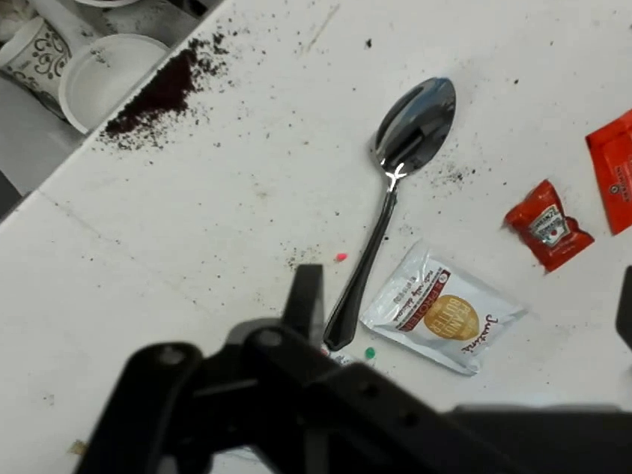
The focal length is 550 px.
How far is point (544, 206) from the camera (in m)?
0.361
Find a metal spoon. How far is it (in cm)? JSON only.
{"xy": [414, 128], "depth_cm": 31.2}
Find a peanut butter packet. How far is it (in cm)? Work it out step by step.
Position in the image: (445, 308)
Edges: (420, 352), (469, 274)
Size in the image = √((469 − 420)² + (352 − 274)²) = 92 px
Actual size ≈ 6.7 cm
Depth = focal length × actual size / size in the image = 550 × 6.7 / 92 = 40.1 cm
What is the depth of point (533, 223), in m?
0.365
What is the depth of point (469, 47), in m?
0.314
